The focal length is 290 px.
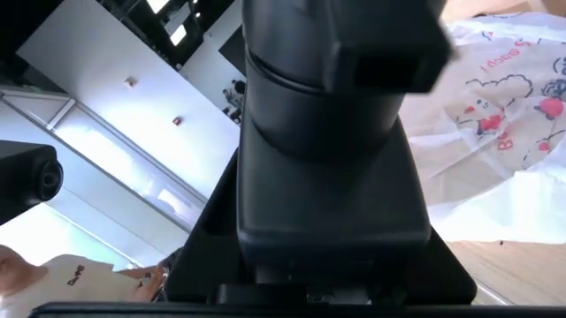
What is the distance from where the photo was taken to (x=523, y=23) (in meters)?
0.34

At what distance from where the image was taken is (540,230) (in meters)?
0.21

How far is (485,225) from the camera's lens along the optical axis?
0.24 metres

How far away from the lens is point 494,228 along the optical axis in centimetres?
23.2

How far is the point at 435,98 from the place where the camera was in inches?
19.79

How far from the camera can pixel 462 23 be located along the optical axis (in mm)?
389
